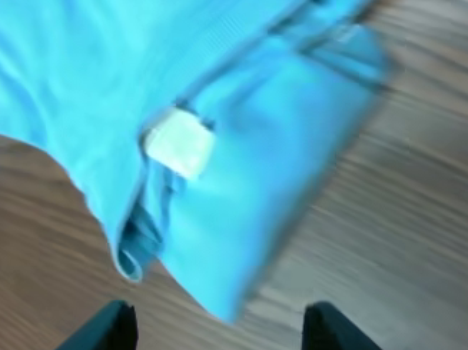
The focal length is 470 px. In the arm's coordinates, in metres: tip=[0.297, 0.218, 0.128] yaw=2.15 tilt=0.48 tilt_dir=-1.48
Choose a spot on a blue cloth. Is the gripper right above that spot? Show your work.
Blue cloth: pixel (102, 12)
Spot straight below the gripper: (343, 175)
Error right in the image ≈ -0.098 m
Error up in the image ≈ 0.073 m
Image right, in the arm's axes = (cos(yaw), sin(yaw)) = (cos(2.15), sin(2.15)) = (-0.547, 0.837)
Image up, in the arm's axes = (-sin(yaw), cos(yaw)) = (-0.837, -0.547)
Move = error right · image right + error up · image up = -0.098 · (-0.547, 0.837) + 0.073 · (-0.837, -0.547) = (-0.007, -0.122) m
New position = tip + move = (0.297, 0.218) + (-0.007, -0.122) = (0.290, 0.096) m
Length of the move = √((-0.007)² + (-0.122)²) = 0.122 m
Lined up (within 0.02 m)? 0.122 ≥ 0.02, so no
